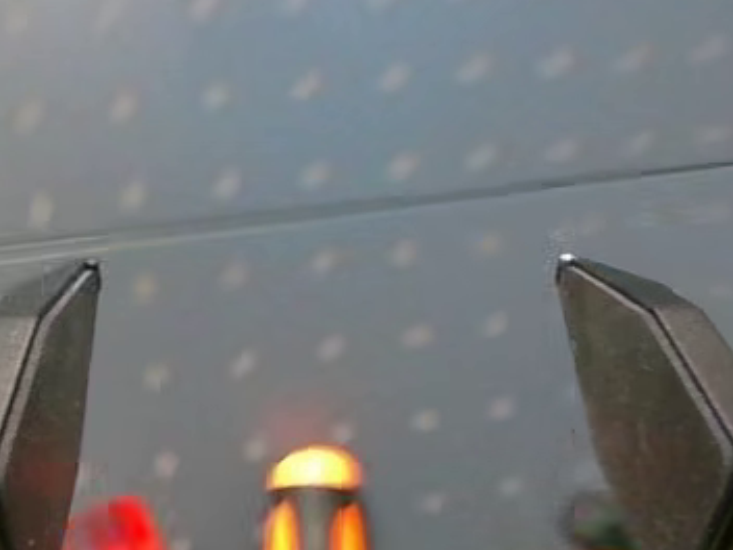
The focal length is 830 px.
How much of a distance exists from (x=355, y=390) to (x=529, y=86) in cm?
10.2

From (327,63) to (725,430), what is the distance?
0.553 feet

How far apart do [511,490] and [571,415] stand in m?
0.028

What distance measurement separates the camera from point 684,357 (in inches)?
3.89

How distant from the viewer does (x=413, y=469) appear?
0.231m

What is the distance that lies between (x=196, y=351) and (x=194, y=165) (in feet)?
0.169

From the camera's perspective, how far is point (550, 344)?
241 millimetres

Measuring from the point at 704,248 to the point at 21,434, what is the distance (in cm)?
21.8

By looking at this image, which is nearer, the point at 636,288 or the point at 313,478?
the point at 636,288

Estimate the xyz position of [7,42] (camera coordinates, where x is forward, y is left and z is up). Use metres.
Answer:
(0.216, 0.098, 0.063)

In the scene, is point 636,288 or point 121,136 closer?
point 636,288

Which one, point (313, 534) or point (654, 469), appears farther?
point (313, 534)

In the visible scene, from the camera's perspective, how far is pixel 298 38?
231 millimetres

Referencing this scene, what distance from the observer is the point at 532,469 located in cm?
24.1

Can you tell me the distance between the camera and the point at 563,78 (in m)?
0.247

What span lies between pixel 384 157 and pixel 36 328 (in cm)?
15.2

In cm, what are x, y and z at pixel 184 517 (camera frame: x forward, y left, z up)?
(22.0, 5.0, -6.6)

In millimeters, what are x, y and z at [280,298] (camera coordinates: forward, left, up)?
(222, 24, -7)

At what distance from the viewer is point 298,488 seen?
0.218m

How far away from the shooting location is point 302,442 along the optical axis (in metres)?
0.224

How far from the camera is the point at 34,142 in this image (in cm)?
21.7
